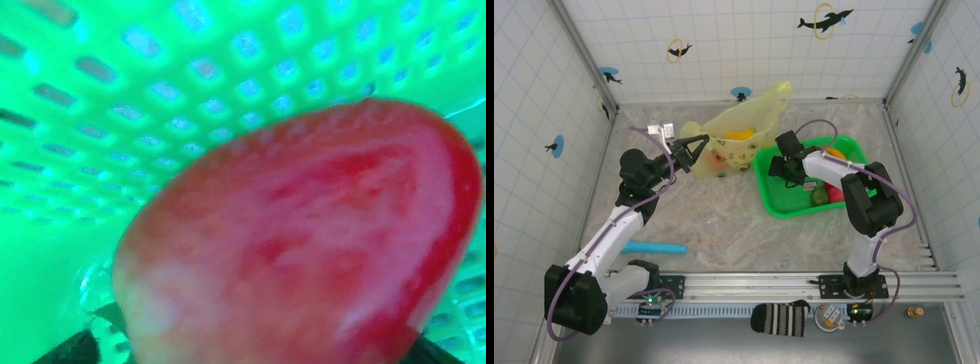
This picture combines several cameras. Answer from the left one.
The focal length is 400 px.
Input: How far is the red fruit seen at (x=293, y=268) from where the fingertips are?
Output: 3.5 cm.
